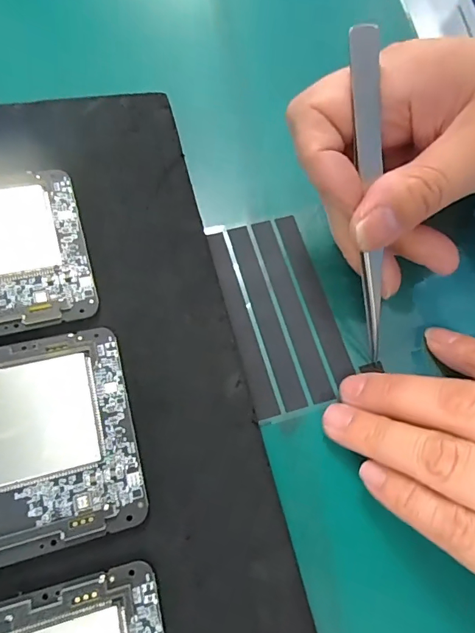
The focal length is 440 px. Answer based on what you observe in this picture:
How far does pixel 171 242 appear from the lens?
19.9 centimetres

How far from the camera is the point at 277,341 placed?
0.648 feet

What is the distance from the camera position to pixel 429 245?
18.1 centimetres

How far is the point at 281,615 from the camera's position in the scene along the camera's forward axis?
0.486 ft

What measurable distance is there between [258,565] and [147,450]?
5.5 centimetres

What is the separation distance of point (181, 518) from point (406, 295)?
155mm

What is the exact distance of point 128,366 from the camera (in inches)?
6.72

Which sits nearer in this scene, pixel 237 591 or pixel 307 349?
pixel 237 591

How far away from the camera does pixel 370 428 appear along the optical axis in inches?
6.32

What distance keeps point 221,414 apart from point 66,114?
16.1cm

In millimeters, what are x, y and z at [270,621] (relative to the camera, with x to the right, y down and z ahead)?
(11, 101, 147)

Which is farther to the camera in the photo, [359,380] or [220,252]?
[220,252]

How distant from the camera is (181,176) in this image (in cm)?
21.4

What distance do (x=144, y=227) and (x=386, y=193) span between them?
0.104m

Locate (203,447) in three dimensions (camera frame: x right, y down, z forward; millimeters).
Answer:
(-12, 48, 164)

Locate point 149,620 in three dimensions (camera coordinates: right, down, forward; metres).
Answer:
(-0.027, 0.095, 0.138)

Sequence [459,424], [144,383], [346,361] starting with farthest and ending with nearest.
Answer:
[346,361], [144,383], [459,424]

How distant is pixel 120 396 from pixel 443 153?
14.4 cm

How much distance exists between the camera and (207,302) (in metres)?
0.189

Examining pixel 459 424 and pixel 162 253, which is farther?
pixel 162 253

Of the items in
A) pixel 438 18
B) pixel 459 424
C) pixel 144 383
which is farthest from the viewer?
pixel 438 18

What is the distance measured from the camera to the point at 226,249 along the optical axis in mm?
210

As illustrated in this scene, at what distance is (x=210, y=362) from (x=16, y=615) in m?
0.101
